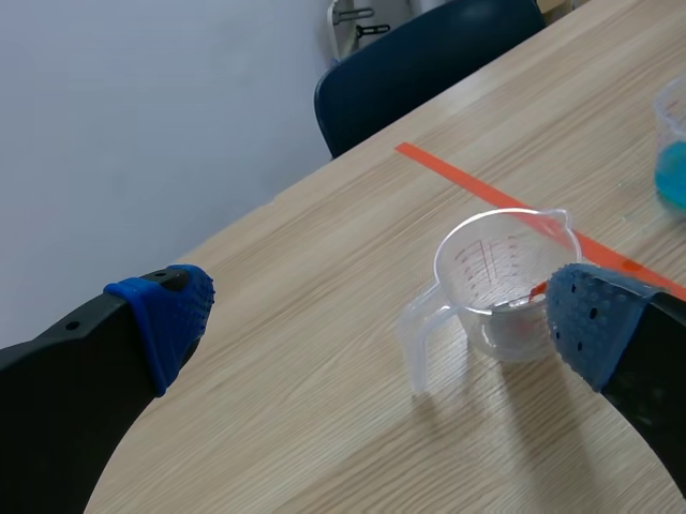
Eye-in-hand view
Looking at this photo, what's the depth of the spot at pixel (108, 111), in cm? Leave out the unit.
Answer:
80.0
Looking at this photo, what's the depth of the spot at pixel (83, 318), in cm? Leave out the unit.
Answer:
7.8
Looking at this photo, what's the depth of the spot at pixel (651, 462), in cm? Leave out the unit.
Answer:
24.8
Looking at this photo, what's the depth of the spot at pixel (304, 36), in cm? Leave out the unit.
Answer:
192.3
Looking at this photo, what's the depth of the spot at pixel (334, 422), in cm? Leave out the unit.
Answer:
34.0
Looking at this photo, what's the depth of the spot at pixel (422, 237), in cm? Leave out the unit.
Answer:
45.1
